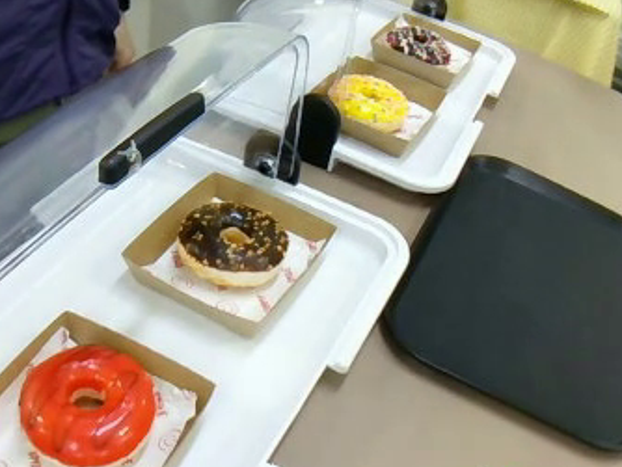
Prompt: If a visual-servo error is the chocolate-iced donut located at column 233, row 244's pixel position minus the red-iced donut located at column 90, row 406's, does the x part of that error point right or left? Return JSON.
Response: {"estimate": "right"}

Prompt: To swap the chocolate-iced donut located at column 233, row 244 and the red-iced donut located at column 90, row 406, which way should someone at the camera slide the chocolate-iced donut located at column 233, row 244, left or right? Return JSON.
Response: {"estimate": "left"}

